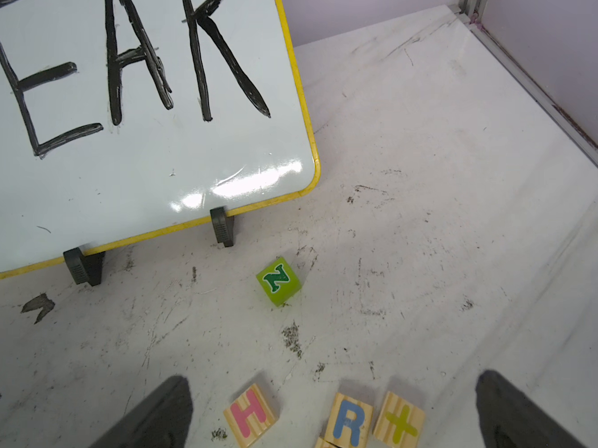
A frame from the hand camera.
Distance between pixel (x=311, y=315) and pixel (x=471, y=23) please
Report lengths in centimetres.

~52.6 centimetres

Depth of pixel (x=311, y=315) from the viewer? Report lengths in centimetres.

27.3 centimetres, roughly.

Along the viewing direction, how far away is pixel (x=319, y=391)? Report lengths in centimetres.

Pixel (x=319, y=391) sits about 24.4 centimetres away.

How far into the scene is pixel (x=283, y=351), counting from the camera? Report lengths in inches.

It's roughly 10.4 inches from the lens.

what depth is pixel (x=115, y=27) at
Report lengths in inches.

It's roughly 11.0 inches from the lens.

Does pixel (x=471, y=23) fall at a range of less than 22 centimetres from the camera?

No.

